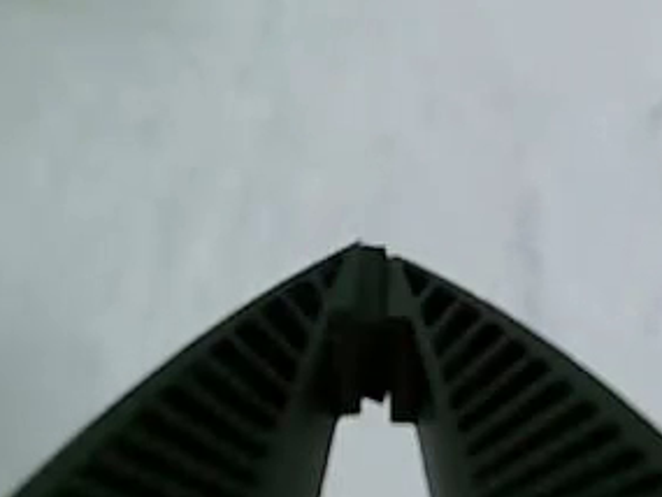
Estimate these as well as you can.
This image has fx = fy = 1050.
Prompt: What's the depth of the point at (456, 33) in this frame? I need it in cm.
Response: 20.6

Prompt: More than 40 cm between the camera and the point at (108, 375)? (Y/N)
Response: N

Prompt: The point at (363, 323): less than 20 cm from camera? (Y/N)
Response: Y

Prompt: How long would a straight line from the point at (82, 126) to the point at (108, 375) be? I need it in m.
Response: 0.051

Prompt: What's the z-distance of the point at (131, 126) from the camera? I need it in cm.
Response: 21.6

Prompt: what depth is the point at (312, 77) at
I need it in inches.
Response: 8.3

